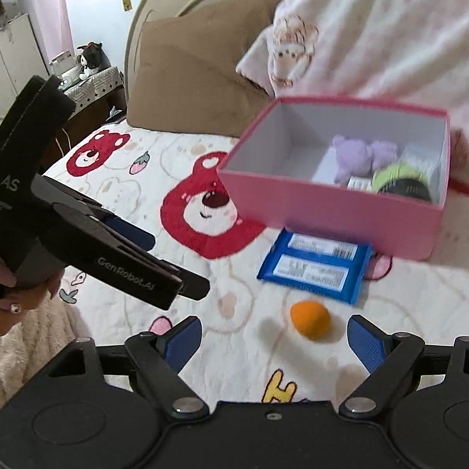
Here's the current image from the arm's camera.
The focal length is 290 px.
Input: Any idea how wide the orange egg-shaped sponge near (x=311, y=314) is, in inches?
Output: 1.8 inches
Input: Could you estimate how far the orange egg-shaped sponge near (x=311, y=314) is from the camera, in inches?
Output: 11.5 inches
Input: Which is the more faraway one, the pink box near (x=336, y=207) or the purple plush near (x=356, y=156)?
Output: the purple plush
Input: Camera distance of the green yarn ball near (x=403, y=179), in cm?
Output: 31.8 centimeters
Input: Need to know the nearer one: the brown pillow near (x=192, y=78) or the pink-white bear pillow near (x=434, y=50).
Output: the pink-white bear pillow
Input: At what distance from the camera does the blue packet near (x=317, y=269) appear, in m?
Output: 0.344 meters
